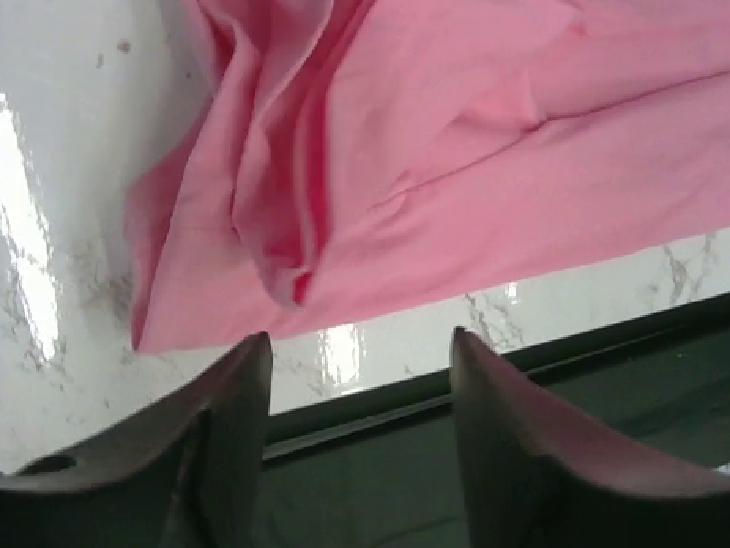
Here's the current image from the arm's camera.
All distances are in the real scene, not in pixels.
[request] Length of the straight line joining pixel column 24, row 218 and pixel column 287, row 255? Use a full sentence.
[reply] Pixel column 24, row 218 and pixel column 287, row 255 are 11.0 cm apart.
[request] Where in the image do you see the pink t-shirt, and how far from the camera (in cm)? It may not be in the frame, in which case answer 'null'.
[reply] column 483, row 122, 31.9 cm
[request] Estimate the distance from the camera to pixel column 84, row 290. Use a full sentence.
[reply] Pixel column 84, row 290 has a depth from the camera of 27.0 cm.
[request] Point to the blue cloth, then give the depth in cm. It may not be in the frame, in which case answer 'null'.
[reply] null
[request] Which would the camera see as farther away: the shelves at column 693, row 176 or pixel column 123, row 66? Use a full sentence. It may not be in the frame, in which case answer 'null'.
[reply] null
